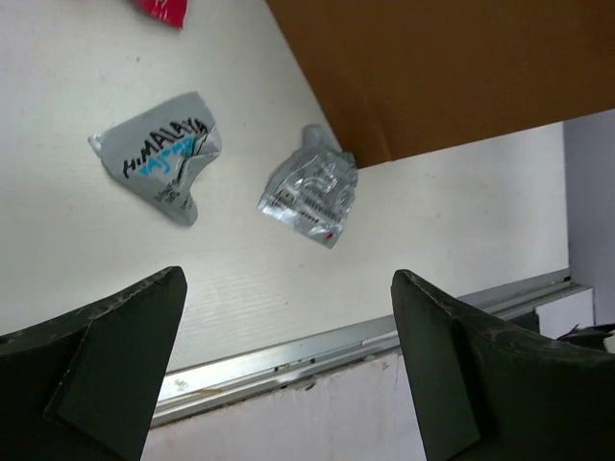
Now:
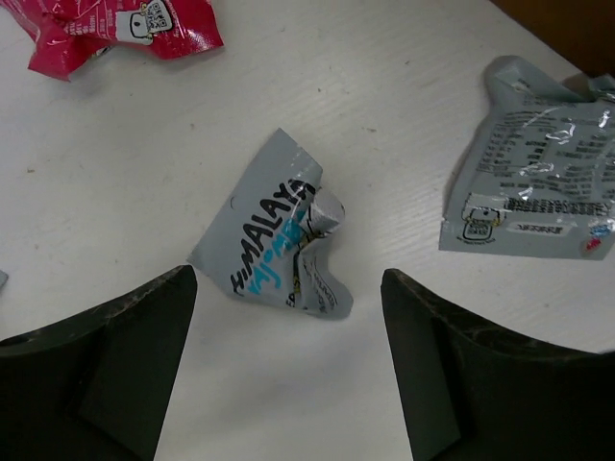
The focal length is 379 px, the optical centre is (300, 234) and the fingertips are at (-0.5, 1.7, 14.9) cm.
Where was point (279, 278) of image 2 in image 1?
[169, 167]
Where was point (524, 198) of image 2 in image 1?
[306, 195]
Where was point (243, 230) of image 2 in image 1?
[149, 134]
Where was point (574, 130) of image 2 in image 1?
[334, 168]
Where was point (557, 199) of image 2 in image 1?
[320, 203]
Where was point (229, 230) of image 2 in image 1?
[134, 133]
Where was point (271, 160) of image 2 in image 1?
[185, 104]
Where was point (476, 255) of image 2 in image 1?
[274, 220]
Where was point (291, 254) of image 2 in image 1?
[182, 158]
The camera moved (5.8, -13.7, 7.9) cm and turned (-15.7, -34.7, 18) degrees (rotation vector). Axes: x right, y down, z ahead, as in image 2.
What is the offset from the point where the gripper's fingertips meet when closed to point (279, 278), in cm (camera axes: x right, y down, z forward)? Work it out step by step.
Same point in image 1: (169, 167)
Lens distortion: small
With the camera's turn undone = (169, 167) rotated by (15.7, 34.7, -18) degrees = (370, 65)
Parallax in y = 65 - 278 = -213 px
Pixels from centre = 65 - 234 = -169 px
Depth = (focal length · move down - pixels from centre · move ahead) / parallax = (379 · (-13.7) - (-169) · 7.9) / (-213) = (-5192.3 - (-1335.1)) / (-213) = -3857.2 / (-213) = 18.1 cm
Right of the camera = (x - centre x) · depth / focal length = (279 - 300) · 18.1 / 379 = -1.0 cm
Down from the camera = (y - centre y) · depth / focal length = (278 - 234) · 18.1 / 379 = 2.1 cm
Offset = (right, down, depth) - fingertips = (-1.0, 2.1, 18.1) - (-0.5, 1.7, 14.9) = (-0.5, 0.4, 3.2) cm
Would the fingertips close on that exact spot? no
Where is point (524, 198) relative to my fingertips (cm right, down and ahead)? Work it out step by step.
Same point in image 1: (306, 195)
Lens distortion: small
With the camera's turn undone = (306, 195) rotated by (15.7, 34.7, -18) degrees = (541, 16)
Parallax in y = 16 - 198 = -182 px
Pixels from centre = 16 - 234 = -218 px
Depth = (focal length · move down - pixels from centre · move ahead) / parallax = (379 · (-13.7) - (-218) · 7.9) / (-182) = (-5192.3 - (-1722.2)) / (-182) = -3470.1 / (-182) = 19.1 cm
Right of the camera = (x - centre x) · depth / focal length = (524 - 300) · 19.1 / 379 = 11.3 cm
Down from the camera = (y - centre y) · depth / focal length = (198 - 234) · 19.1 / 379 = -1.8 cm
Offset = (right, down, depth) - fingertips = (11.3, -1.8, 19.1) - (-0.5, 1.7, 14.9) = (11.8, -3.5, 4.2) cm
Would the fingertips close on that exact spot? no
